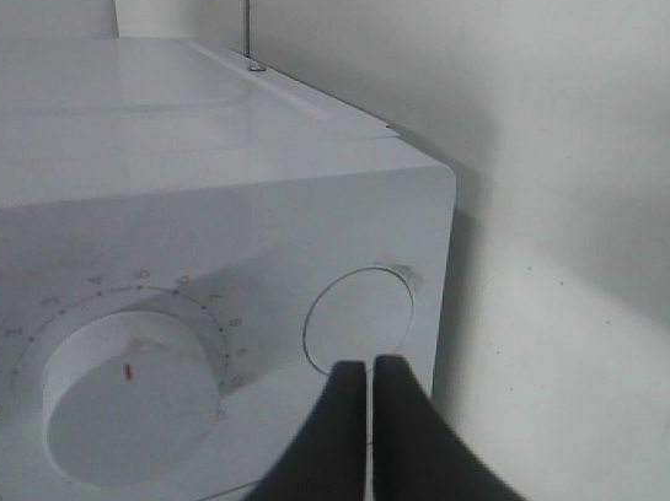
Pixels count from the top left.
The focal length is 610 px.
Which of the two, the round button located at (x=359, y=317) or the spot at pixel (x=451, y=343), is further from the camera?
The spot at pixel (x=451, y=343).
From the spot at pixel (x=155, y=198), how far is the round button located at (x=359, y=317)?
2.5 inches.
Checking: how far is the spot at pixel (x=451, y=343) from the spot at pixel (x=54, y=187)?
5.1 inches.
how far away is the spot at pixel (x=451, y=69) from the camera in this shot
7.6 inches.
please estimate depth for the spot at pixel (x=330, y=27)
10.6 inches.
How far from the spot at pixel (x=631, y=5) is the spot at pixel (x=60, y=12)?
32.3 inches.
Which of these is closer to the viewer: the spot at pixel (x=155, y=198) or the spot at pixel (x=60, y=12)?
The spot at pixel (x=155, y=198).
